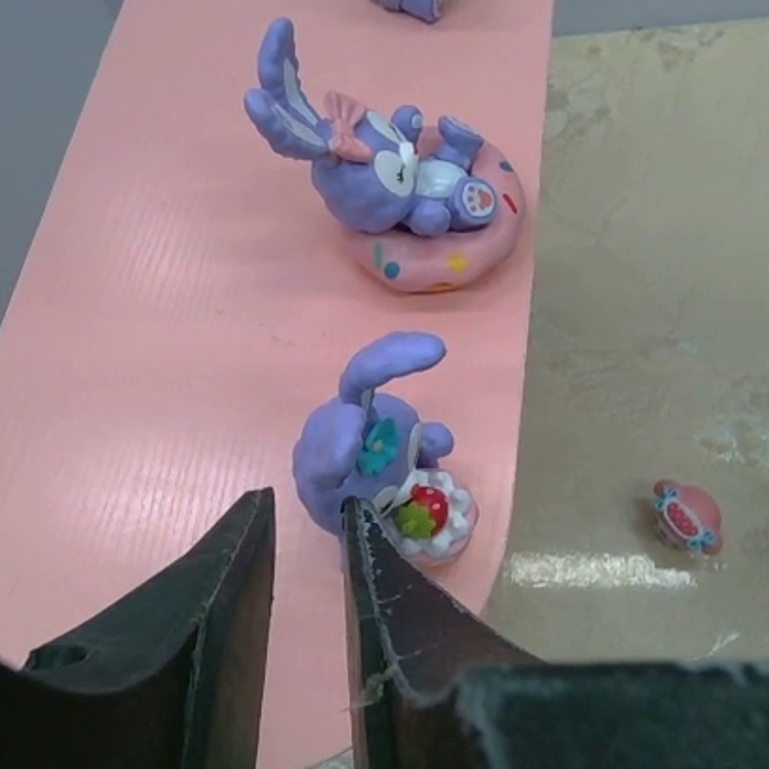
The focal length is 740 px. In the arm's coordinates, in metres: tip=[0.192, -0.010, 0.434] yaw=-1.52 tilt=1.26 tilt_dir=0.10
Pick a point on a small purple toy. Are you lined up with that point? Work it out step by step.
Small purple toy: pixel (367, 446)
Spot straight below the gripper: (315, 516)
Error right in the image ≈ 0.011 m
Error up in the image ≈ 0.014 m
Image right, in the arm's axes = (cos(yaw), sin(yaw)) = (cos(-1.52), sin(-1.52)) = (0.051, -0.999)
Image up, in the arm's axes = (-sin(yaw), cos(yaw)) = (0.999, 0.051)
Move = error right × image right + error up × image up = 0.011 × (0.051, -0.999) + 0.014 × (0.999, 0.051) = (0.015, -0.010) m
Target = tip + move = (0.192, -0.010) + (0.015, -0.010) = (0.207, -0.020) m
Distance to move = √(0.015² + (-0.010)²) = 0.018 m
Lined up (within 0.02 m)? 0.018 < 0.02, so yes
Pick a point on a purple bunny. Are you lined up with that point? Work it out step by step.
Purple bunny: pixel (371, 181)
Spot straight below the gripper: (315, 516)
Error right in the image ≈ 0.012 m
Error up in the image ≈ 0.098 m
Image right, in the arm's axes = (cos(yaw), sin(yaw)) = (cos(-1.52), sin(-1.52)) = (0.051, -0.999)
Image up, in the arm's axes = (-sin(yaw), cos(yaw)) = (0.999, 0.051)
Move = error right × image right + error up × image up = 0.012 × (0.051, -0.999) + 0.098 × (0.999, 0.051) = (0.099, -0.007) m
Target = tip + move = (0.192, -0.010) + (0.099, -0.007) = (0.291, -0.017) m
Distance to move = √(0.099² + (-0.007)²) = 0.099 m
Lined up (within 0.02 m)? 0.099 ≥ 0.02, so no
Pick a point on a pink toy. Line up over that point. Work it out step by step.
Pink toy: pixel (689, 516)
Spot straight below the gripper: (315, 516)
Error right in the image ≈ 0.181 m
Error up in the image ≈ 0.080 m
Image right, in the arm's axes = (cos(yaw), sin(yaw)) = (cos(-1.52), sin(-1.52)) = (0.051, -0.999)
Image up, in the arm's axes = (-sin(yaw), cos(yaw)) = (0.999, 0.051)
Move = error right × image right + error up × image up = 0.181 × (0.051, -0.999) + 0.080 × (0.999, 0.051) = (0.089, -0.177) m
Target = tip + move = (0.192, -0.010) + (0.089, -0.177) = (0.281, -0.187) m
Distance to move = √(0.089² + (-0.177)²) = 0.198 m
Lined up before moving (within 0.02 m)? 0.198 ≥ 0.02, so no
